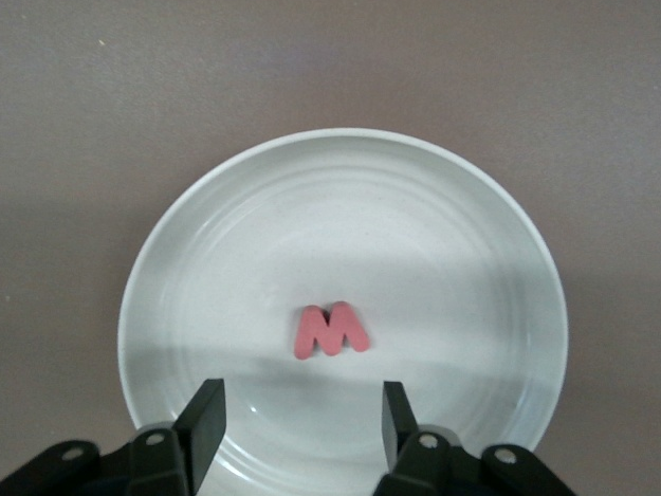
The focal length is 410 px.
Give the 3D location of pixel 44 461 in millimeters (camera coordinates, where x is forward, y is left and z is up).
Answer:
(102, 72, -54)

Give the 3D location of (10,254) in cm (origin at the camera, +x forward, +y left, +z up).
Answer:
(19.5, 15.4, -0.3)

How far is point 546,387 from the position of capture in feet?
0.61

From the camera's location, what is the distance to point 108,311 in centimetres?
20.1

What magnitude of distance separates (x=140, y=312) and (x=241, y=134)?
9.2 cm

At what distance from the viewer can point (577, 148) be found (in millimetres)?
192

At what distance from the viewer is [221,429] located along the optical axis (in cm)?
15.4

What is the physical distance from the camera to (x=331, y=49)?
0.18 metres

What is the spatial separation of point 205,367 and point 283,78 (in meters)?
0.14

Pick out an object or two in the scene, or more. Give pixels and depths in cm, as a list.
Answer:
- beige plate (341, 207): 18.7 cm

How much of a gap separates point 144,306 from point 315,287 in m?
0.08

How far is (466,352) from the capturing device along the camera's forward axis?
0.20 metres

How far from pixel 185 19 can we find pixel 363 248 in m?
0.13

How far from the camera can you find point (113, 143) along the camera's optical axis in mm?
188

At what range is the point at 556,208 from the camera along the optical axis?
197 millimetres
